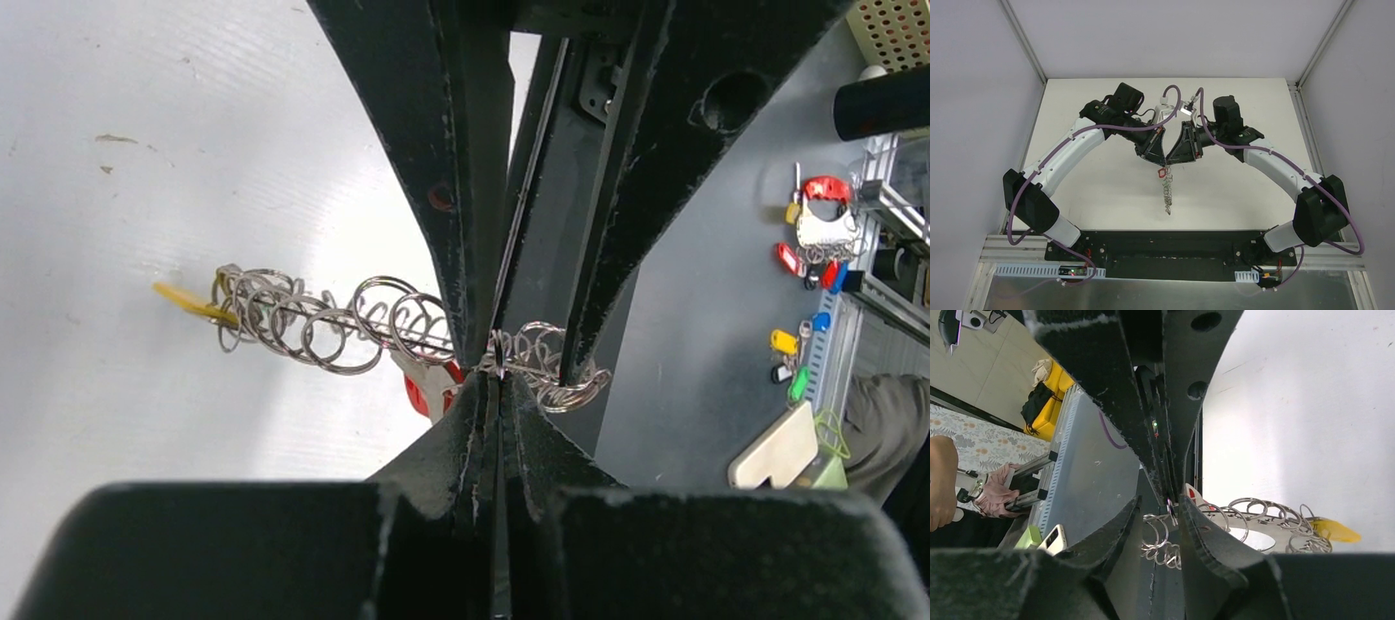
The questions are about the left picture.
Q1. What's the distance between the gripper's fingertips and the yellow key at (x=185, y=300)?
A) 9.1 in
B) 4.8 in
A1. A

